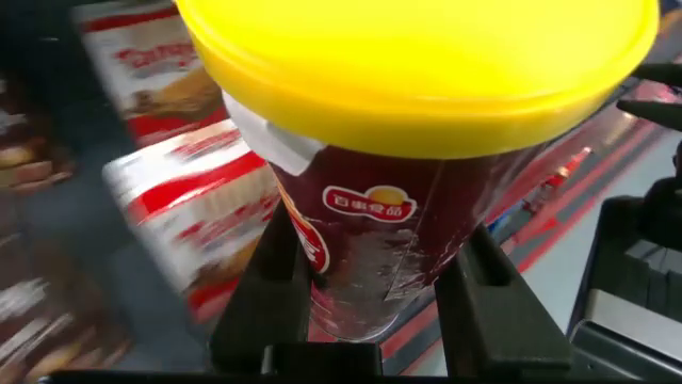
1. Okay, how far behind point column 39, row 346 does point column 555, row 193 sit? Use a full sentence.
Point column 555, row 193 sits deeper in the scene than point column 39, row 346, by 71.2 cm.
2. hey which is further back, point column 127, row 353 or point column 58, row 308
Use a full sentence.
Of point column 127, row 353 and point column 58, row 308, the more remote from the camera is point column 127, row 353.
3. Depth reading at point column 96, row 321? Use a full sentence.
The depth at point column 96, row 321 is 22.1 cm.
4. In this picture, how far from the camera is point column 26, row 301? Use a full sentence.
Point column 26, row 301 has a depth from the camera of 17.4 cm.
